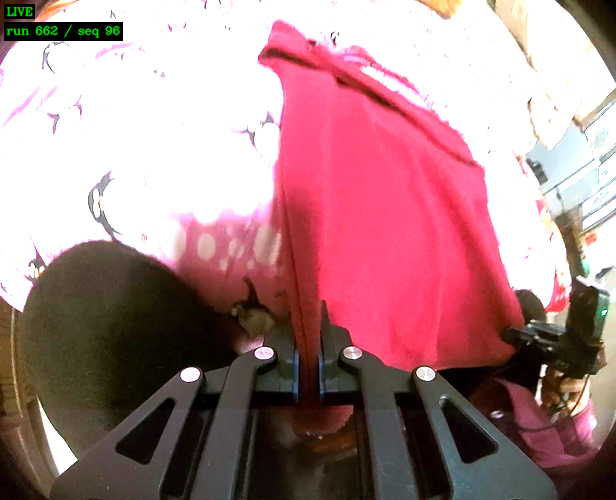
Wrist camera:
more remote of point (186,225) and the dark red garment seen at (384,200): the dark red garment seen at (384,200)
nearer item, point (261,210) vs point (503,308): point (261,210)
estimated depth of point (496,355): 188 mm
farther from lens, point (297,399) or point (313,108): point (313,108)
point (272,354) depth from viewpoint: 75 mm
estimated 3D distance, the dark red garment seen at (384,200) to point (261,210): 96 mm
